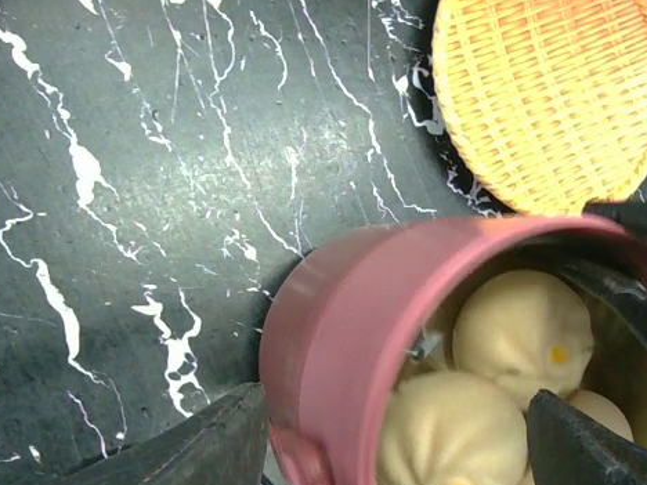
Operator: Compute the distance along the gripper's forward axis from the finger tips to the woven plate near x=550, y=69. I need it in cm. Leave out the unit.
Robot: 28
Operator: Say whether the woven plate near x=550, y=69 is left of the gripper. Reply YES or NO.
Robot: NO
